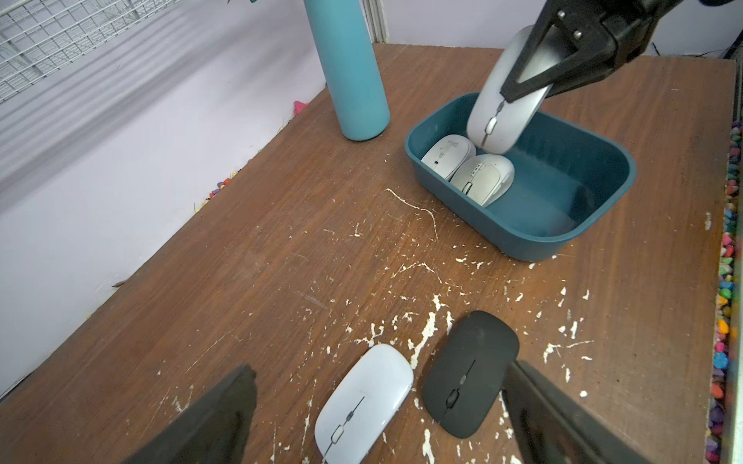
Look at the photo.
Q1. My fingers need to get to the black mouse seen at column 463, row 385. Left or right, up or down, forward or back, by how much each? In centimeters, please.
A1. 8.2 cm right, 14.1 cm down, 9.0 cm forward

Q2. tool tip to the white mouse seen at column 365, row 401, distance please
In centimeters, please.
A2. 18.7 cm

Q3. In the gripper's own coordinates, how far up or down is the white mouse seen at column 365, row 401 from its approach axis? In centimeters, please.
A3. 16.4 cm down

